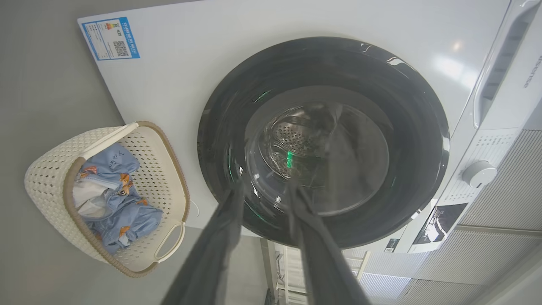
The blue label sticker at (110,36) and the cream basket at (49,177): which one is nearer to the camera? Out of the blue label sticker at (110,36) and the cream basket at (49,177), closest to the camera is the cream basket.
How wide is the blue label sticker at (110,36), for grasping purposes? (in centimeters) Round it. The real-world width of the blue label sticker at (110,36) is close to 6 centimeters.
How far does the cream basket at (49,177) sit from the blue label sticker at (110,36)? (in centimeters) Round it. The distance of the blue label sticker at (110,36) from the cream basket at (49,177) is about 25 centimeters.
